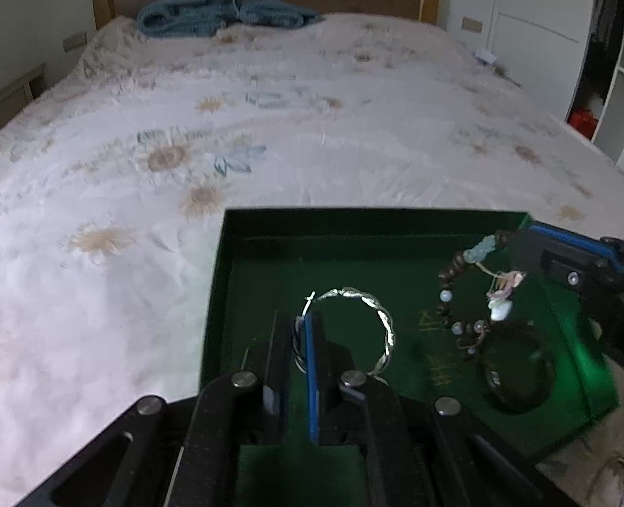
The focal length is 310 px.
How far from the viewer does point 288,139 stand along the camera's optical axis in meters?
0.38

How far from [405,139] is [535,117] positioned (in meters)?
0.54

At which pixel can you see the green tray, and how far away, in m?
(373, 222), 0.254 m

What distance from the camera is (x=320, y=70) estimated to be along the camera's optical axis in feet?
2.14

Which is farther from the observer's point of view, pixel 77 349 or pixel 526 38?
pixel 526 38

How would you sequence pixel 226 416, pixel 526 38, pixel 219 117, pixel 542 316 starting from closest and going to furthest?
pixel 226 416 → pixel 542 316 → pixel 219 117 → pixel 526 38

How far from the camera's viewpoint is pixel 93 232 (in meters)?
0.25

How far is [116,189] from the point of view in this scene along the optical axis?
0.30 meters

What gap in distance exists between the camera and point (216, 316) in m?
0.18

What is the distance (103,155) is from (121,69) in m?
0.74

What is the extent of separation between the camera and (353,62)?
0.74 meters

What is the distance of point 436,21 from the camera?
1.25 meters

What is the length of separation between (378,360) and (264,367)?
0.403 ft

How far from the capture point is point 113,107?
512mm

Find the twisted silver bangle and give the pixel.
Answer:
(353,326)

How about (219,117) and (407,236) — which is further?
(219,117)

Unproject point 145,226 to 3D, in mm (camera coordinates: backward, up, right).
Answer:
(-262, 24, -159)

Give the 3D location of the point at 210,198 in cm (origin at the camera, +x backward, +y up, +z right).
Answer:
(-29.4, 5.5, -10.2)

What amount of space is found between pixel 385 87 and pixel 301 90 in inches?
7.34

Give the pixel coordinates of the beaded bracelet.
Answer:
[468,296]
